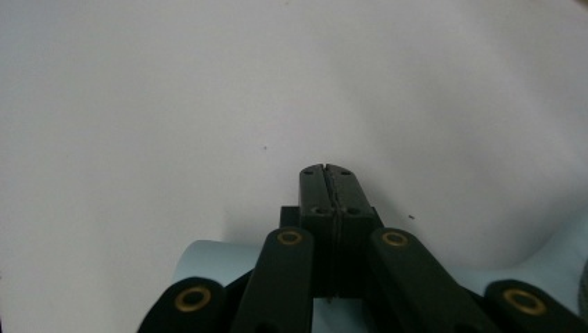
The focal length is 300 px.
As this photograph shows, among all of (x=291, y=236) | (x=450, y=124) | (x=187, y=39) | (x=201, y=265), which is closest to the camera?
(x=291, y=236)

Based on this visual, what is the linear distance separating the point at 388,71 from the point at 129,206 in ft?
0.414

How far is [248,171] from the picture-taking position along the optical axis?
4.96 inches

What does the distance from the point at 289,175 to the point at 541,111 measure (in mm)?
98

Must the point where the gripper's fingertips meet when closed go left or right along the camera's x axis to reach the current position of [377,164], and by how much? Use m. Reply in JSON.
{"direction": "right", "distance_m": 0.024}

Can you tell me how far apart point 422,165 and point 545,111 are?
49 mm

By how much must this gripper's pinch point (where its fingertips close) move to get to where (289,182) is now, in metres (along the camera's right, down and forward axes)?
(-0.011, 0.000, 0.009)

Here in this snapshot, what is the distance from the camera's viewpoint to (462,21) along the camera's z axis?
12.6cm

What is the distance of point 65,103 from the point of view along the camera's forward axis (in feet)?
0.505

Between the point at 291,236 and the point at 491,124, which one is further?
the point at 491,124

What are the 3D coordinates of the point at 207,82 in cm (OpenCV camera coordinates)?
(-4.0, -3.9, 14.1)

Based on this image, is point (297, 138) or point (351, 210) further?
point (297, 138)

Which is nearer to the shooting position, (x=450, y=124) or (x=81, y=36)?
(x=450, y=124)

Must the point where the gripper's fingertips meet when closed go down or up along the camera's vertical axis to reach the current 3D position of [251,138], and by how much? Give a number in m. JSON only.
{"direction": "up", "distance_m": 0.019}

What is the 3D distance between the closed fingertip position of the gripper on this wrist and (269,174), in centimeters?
2.2

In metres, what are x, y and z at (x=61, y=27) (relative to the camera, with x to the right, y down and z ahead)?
(-0.131, -0.079, 0.169)

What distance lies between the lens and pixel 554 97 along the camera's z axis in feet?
0.366

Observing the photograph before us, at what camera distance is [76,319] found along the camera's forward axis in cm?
12.3

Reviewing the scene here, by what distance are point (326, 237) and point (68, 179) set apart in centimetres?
13.3

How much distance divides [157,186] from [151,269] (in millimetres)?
35

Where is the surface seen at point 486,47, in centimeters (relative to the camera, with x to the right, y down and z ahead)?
(7.8, -4.8, 12.1)

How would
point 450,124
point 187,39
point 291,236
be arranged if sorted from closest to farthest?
point 291,236
point 450,124
point 187,39

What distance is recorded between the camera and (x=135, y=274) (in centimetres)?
12.3

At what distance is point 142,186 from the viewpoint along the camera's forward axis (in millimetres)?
133

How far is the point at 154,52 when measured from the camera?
0.499 feet

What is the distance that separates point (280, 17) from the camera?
0.144 meters

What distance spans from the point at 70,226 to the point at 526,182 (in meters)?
0.187
